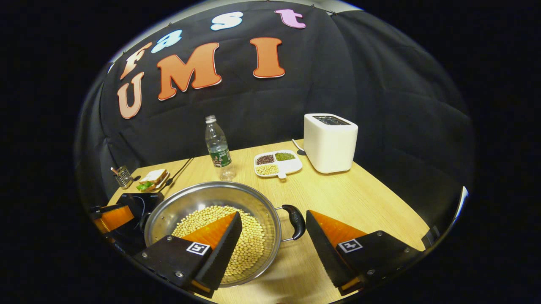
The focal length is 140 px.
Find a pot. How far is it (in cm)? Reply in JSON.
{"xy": [213, 193], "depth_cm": 27.6}
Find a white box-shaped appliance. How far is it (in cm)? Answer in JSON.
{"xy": [329, 131], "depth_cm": 29.7}
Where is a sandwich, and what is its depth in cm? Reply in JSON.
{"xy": [157, 175], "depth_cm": 37.5}
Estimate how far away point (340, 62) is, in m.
0.531
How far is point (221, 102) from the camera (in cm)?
57.3
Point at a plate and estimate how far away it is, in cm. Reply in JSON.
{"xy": [290, 166], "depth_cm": 41.4}
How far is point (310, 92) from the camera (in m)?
0.624
